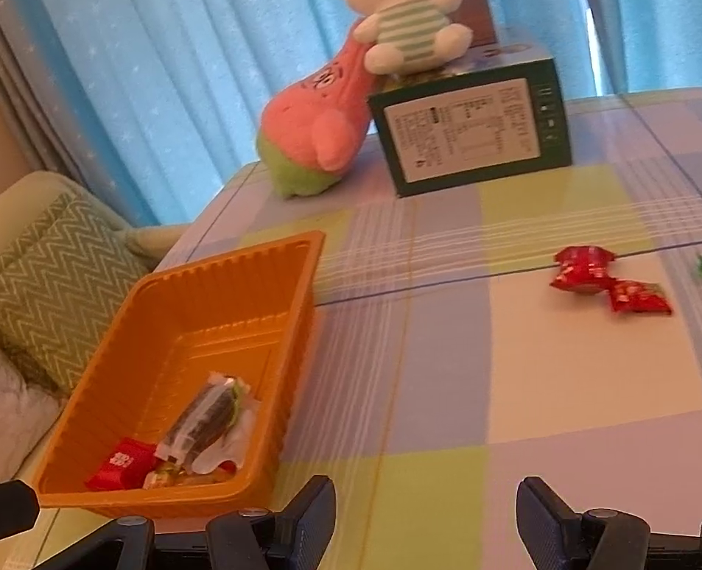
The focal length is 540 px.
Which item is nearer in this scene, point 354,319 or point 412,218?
point 354,319

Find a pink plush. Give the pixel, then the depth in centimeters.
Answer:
(317, 128), 66.2 centimeters

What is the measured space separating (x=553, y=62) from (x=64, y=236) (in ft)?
3.74

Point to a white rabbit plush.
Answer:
(402, 3)

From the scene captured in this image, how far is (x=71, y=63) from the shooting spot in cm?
126.5

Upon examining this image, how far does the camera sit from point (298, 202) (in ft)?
2.38

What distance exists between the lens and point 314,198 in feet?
2.36

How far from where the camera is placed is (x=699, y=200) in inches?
17.84

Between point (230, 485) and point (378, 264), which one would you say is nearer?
point (230, 485)

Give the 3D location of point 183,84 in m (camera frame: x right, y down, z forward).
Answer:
(-0.394, -0.469, 1.184)

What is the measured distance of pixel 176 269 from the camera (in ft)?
1.77

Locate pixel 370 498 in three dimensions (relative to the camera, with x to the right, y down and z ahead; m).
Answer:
(0.010, 0.135, 0.332)

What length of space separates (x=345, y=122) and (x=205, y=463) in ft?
1.44

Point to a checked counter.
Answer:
[575,378]

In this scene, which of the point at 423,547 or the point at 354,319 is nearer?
the point at 423,547

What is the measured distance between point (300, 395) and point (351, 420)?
0.06 metres

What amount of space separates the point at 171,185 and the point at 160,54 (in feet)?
1.29

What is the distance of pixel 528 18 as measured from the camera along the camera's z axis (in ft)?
2.39

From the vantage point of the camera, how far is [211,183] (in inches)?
55.14

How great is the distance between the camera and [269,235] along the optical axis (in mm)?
680

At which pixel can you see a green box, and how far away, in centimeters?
[476,135], 57.9 centimeters
